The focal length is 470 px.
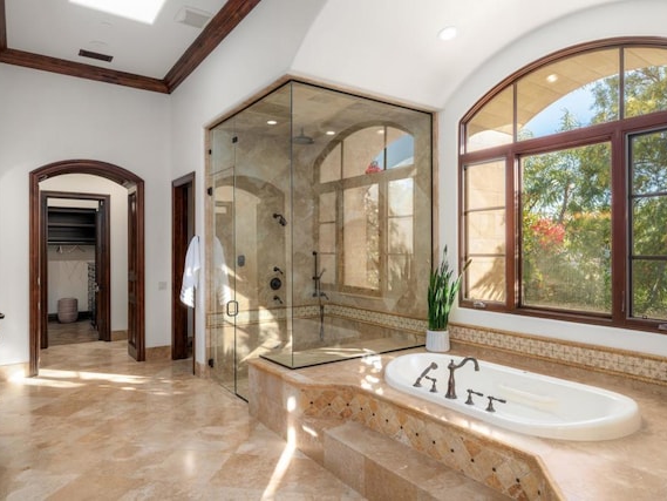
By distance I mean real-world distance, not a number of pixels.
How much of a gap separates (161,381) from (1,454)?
1722 mm

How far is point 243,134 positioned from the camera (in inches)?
168

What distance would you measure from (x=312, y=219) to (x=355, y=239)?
43 centimetres

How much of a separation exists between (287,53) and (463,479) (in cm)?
287

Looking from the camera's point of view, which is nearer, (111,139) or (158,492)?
(158,492)

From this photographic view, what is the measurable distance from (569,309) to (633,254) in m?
0.56

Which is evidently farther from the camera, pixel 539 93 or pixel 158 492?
pixel 539 93

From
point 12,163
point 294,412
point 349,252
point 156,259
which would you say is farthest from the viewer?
point 156,259

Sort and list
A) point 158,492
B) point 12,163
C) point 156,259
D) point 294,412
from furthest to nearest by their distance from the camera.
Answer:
point 156,259 → point 12,163 → point 294,412 → point 158,492

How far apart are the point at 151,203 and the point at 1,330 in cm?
200

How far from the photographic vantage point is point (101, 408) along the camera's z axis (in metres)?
3.92

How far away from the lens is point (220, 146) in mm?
4647

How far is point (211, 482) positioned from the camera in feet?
8.80

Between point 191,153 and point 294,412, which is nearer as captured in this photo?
point 294,412

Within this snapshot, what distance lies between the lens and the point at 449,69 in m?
3.82

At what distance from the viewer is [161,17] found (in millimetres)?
4092

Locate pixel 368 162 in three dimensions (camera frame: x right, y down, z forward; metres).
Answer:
(0.30, -0.75, 4.00)

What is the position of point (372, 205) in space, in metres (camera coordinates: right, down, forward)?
(0.33, -0.38, 4.02)

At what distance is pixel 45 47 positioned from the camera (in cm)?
472

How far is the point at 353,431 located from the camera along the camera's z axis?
2805mm

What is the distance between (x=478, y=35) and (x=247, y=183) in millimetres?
2238

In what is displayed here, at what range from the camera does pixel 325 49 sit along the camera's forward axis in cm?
327

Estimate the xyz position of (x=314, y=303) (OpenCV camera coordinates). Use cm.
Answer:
(-15, 43, 382)
